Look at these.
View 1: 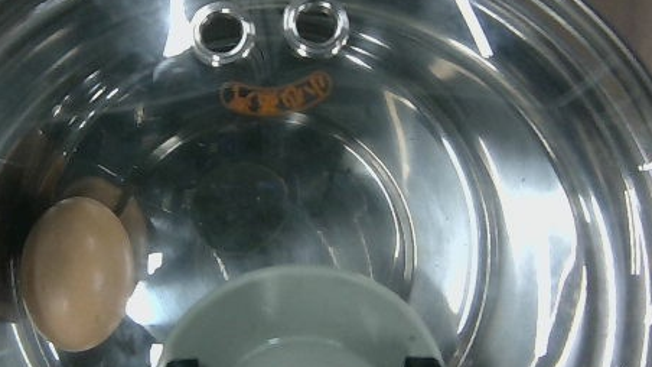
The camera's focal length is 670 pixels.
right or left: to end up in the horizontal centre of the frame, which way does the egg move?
right
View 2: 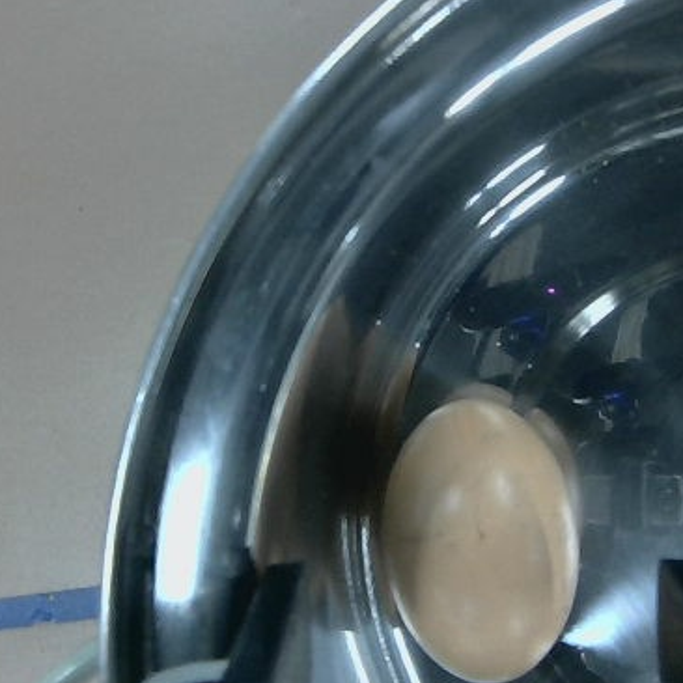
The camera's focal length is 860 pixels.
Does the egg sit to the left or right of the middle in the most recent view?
right
